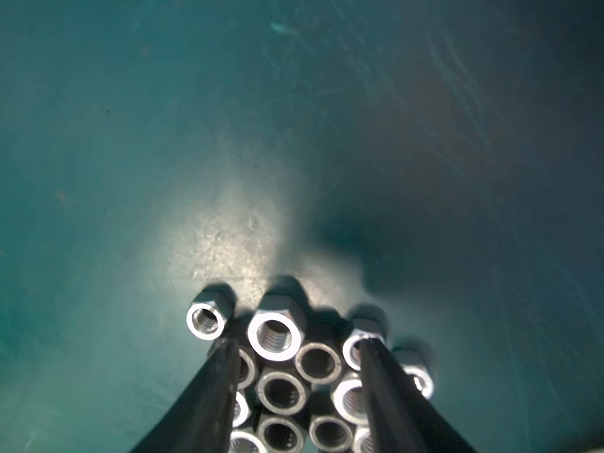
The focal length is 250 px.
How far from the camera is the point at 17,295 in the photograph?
0.138 metres

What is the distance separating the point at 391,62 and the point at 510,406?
0.148 metres

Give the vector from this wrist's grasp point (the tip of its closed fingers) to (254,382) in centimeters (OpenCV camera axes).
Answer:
(-2.0, 2.1, 2.5)

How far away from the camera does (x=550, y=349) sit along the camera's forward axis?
112 millimetres

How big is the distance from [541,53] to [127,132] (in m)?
0.161

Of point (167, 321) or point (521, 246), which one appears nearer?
point (521, 246)

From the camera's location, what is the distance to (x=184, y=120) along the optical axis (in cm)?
10.5

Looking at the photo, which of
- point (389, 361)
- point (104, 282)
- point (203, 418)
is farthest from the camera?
point (104, 282)

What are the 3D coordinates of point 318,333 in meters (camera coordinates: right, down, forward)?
(0.007, 0.045, 0.117)

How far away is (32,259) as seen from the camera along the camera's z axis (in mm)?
131

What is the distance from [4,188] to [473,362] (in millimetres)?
240

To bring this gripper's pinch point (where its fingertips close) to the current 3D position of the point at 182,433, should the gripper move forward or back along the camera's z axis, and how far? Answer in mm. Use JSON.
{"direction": "back", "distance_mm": 40}

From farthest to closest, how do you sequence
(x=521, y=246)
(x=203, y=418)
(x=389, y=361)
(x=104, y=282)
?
(x=104, y=282), (x=521, y=246), (x=389, y=361), (x=203, y=418)

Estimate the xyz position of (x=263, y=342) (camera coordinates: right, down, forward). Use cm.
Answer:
(-1.8, 4.9, 11.5)

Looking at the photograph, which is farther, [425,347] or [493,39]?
[425,347]

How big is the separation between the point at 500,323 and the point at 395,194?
0.226 ft

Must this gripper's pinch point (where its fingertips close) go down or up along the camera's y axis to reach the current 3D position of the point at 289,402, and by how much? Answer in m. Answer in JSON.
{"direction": "down", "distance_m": 0.029}

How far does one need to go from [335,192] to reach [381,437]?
0.261 ft

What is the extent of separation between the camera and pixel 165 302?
0.128m

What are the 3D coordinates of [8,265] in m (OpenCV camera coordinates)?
(-0.162, 0.020, 0.134)

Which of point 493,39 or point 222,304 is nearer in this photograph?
point 493,39

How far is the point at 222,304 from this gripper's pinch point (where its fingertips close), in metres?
0.044

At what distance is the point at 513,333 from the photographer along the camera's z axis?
4.40 inches

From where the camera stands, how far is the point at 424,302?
11.3cm

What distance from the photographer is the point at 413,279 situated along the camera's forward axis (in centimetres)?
11.1

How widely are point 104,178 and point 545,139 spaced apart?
18.2 cm

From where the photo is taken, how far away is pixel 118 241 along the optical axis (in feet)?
0.402
